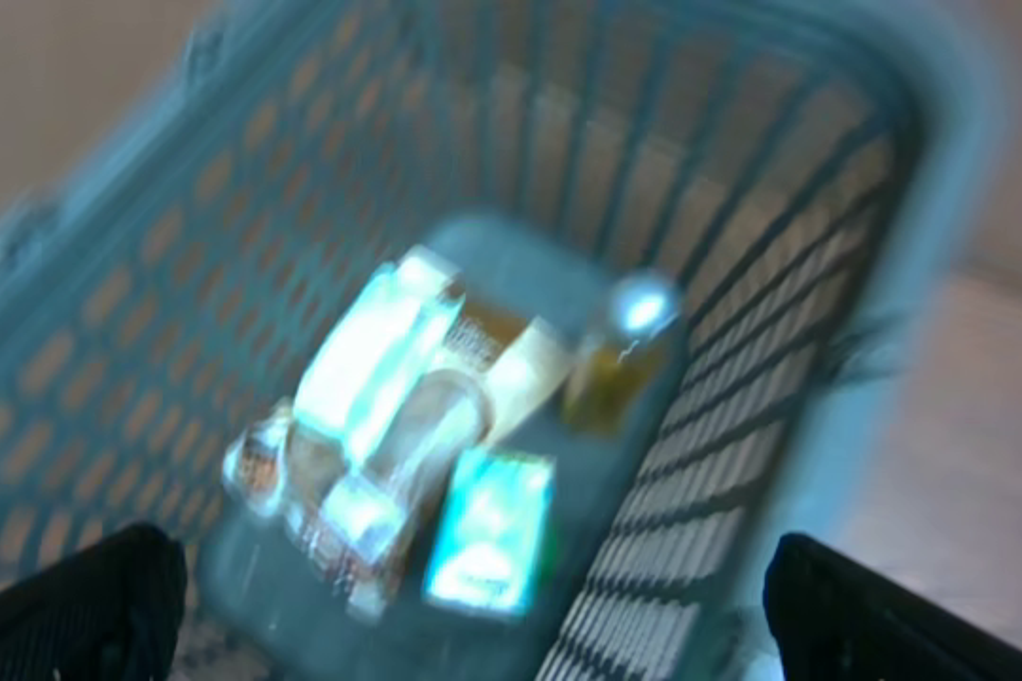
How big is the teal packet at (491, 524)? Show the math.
True span ≈ 8.1 cm
Edges: (474, 613), (506, 450)
Span in pixels = √((506 − 474)² + (613 − 450)²) = 166 px
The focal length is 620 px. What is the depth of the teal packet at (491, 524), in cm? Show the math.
Distance = focal length × true span / span in pixels = 620 × 8.1 / 166 = 30.3 cm
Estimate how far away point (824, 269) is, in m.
0.260
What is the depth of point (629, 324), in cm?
29.4
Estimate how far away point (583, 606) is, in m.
0.358
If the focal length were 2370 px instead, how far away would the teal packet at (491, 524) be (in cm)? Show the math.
Distance = focal length × true span / span in pixels = 2370 × 8.1 / 166 = 115.6 cm
